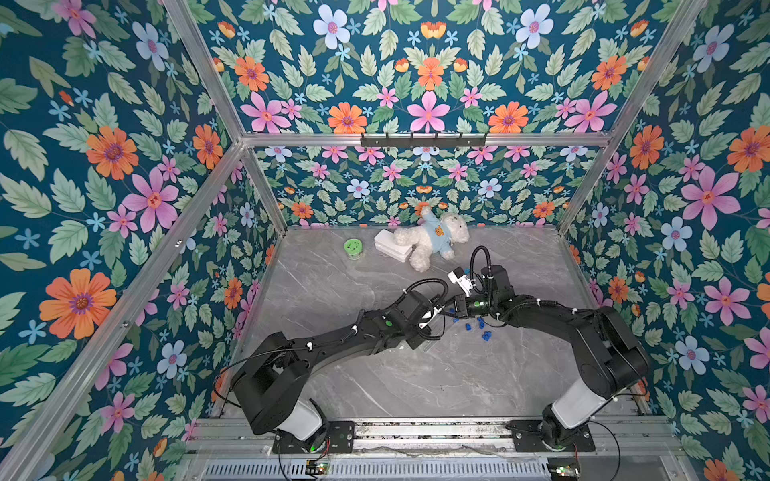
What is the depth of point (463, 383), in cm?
84.3
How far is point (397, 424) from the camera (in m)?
0.78
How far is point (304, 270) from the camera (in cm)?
110.1
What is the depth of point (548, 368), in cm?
86.9
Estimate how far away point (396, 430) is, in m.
0.78
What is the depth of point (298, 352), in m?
0.46
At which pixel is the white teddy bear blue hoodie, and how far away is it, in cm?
(433, 234), 109.3 cm
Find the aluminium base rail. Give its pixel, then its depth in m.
(209, 436), 0.769 m
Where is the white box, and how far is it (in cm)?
(386, 242), 111.7 cm
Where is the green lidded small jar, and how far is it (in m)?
(353, 247), 1.098 m
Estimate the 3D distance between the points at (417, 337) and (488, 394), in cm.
27.3
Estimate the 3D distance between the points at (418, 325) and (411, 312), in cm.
11.6
